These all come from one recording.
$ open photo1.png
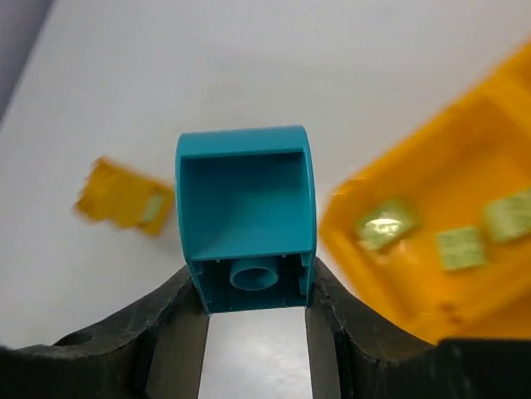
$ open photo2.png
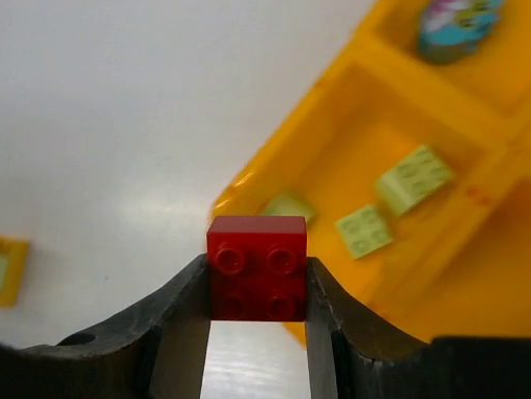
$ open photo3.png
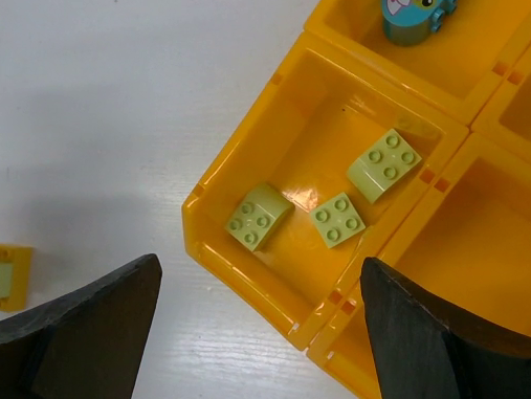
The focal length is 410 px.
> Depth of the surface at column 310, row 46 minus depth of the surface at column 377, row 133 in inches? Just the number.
-2.3
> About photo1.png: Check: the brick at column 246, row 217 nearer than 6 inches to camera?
Yes
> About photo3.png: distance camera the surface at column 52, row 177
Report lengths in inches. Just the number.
16.1
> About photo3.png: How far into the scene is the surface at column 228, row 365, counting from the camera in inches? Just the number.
13.2
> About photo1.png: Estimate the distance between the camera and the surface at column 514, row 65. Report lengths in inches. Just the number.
11.0
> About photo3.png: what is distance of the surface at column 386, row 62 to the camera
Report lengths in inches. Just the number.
9.5
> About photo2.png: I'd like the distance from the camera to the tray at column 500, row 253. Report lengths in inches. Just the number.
11.2
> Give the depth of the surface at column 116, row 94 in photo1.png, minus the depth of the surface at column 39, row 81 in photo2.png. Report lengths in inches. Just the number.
6.7
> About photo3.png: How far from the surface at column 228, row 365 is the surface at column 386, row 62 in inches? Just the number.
10.1
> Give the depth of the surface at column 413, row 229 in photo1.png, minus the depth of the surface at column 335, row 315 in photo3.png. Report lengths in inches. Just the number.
4.6
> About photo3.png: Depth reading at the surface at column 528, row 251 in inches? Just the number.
10.7
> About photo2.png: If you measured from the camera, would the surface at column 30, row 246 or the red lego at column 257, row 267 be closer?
red lego at column 257, row 267
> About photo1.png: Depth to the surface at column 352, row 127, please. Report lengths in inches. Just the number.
16.0
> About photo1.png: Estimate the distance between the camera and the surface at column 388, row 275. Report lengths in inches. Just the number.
13.9
